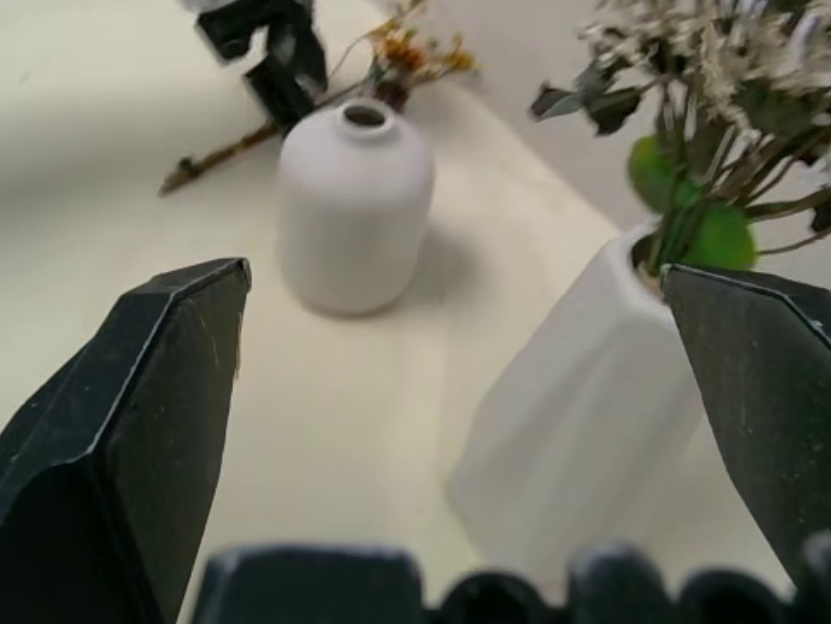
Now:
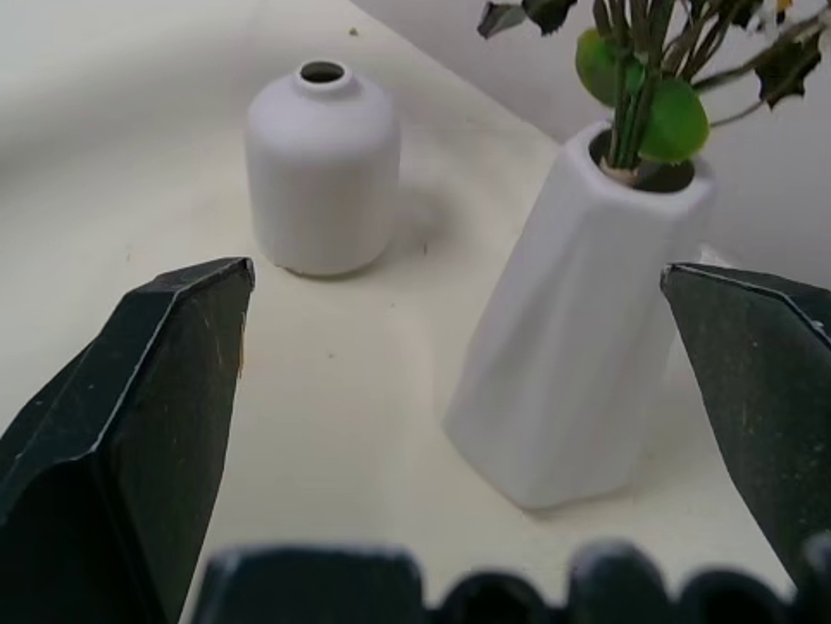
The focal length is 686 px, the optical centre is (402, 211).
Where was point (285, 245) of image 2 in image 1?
[304, 279]
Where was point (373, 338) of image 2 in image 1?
[381, 384]
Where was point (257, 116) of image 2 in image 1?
[294, 152]
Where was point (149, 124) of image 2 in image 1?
[181, 131]
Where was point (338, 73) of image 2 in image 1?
[380, 119]
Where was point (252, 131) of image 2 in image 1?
[286, 164]
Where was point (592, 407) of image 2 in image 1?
[596, 501]
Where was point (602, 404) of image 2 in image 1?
[607, 499]
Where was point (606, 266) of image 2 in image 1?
[631, 373]
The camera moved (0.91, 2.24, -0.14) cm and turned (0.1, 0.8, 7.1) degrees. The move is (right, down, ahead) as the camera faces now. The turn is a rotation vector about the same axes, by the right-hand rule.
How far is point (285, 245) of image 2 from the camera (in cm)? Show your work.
Same point in image 1: (304, 279)
Lens distortion: small
With the camera's turn undone = (304, 279) rotated by (-0.1, -0.8, -7.1) degrees = (303, 293)
Disparity in y = 293 − 245 = 48 px
Pixels from centre = 293 − 211 = 82 px
Depth = (focal length × move down − pixels from centre × move ahead) ÷ disparity = (686 × 2.24 − 82 × (-0.14)) ÷ 48 = (1536.64 − (-11.48)) ÷ 48 = 1548.12 ÷ 48 = 32.3 cm
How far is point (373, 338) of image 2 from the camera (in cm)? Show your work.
Same point in image 1: (381, 384)
Lens distortion: small
With the camera's turn undone = (381, 384) rotated by (-0.1, -0.8, -7.1) degrees = (393, 387)
Disparity in y = 387 − 338 = 49 px
Pixels from centre = 387 − 211 = 176 px
Depth = (focal length × move down − pixels from centre × move ahead) ÷ disparity = (686 × 2.24 − 176 × (-0.14)) ÷ 49 = (1536.64 − (-24.64)) ÷ 49 = 1561.28 ÷ 49 = 31.9 cm
